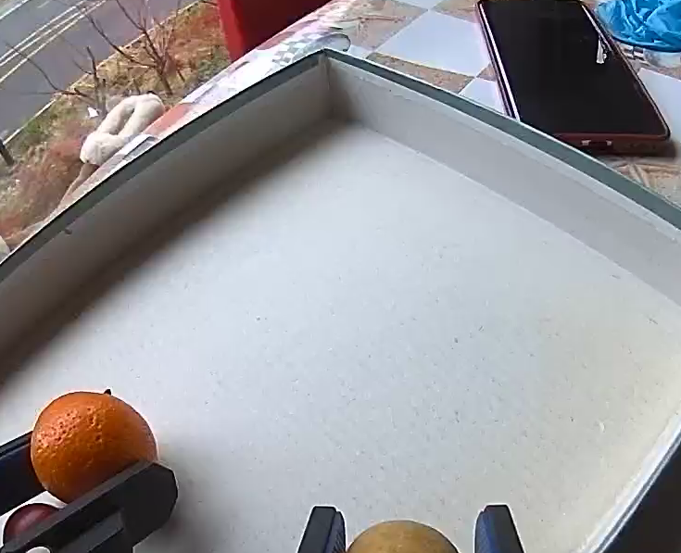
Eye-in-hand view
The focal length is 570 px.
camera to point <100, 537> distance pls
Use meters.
0.110 m
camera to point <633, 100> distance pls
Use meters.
0.242 m
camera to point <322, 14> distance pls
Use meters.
0.350 m
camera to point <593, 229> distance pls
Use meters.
0.189 m
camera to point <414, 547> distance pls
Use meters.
0.097 m
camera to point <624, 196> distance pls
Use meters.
0.172 m
